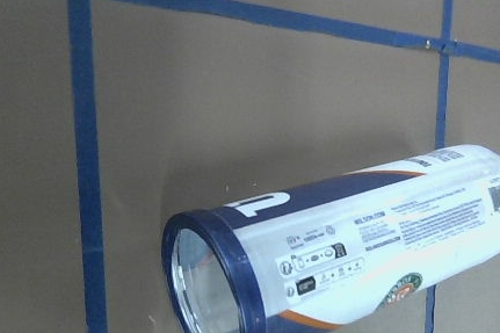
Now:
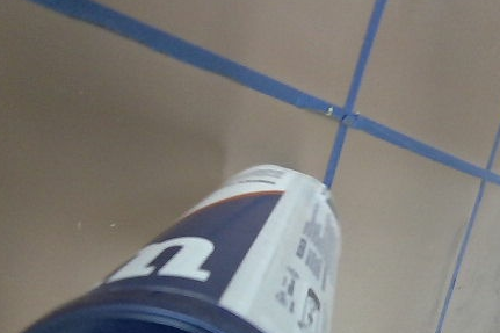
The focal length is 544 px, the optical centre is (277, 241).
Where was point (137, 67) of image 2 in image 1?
[246, 42]
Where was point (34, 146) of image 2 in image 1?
[178, 129]
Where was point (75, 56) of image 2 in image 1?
[195, 44]
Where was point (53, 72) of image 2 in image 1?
[180, 62]
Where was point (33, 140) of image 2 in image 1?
[176, 124]
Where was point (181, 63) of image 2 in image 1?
[282, 30]
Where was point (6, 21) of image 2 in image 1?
[136, 27]
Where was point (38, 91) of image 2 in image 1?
[172, 80]
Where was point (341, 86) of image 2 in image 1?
[434, 17]
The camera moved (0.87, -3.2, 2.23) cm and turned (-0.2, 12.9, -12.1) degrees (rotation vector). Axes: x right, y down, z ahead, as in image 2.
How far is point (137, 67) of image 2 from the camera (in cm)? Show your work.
Same point in image 1: (246, 42)
Lens distortion: small
Corrected for the turn = (246, 42) rotated by (0.2, -12.9, 12.1) degrees = (165, 19)
Shift in y = 19 − 67 = -48 px
Pixels from centre = 19 − 241 = -222 px
Depth = (focal length × move down − pixels from centre × move ahead) / shift = (544 × (-3.2) − (-222) × 2.23) / (-48) = (-1740.8 − (-495.06)) / (-48) = -1245.74 / (-48) = 26.0 cm
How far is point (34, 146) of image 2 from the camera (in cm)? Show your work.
Same point in image 1: (178, 129)
Lens distortion: small
Corrected for the turn = (178, 129) rotated by (0.2, -12.9, 12.1) degrees = (73, 87)
Shift in y = 87 − 146 = -59 px
Pixels from centre = 87 − 241 = -154 px
Depth = (focal length × move down − pixels from centre × move ahead) / shift = (544 × (-3.2) − (-154) × 2.23) / (-59) = (-1740.8 − (-343.42)) / (-59) = -1397.38 / (-59) = 23.7 cm
